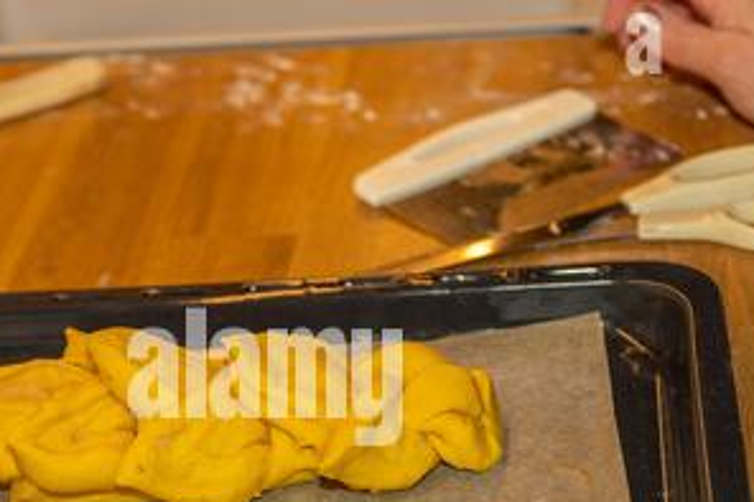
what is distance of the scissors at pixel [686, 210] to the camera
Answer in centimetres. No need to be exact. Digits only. 120
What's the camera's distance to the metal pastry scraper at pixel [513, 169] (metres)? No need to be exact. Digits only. 1.26
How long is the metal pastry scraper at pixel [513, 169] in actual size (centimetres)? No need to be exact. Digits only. 16
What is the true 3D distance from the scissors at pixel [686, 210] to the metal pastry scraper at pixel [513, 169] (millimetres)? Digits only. 100
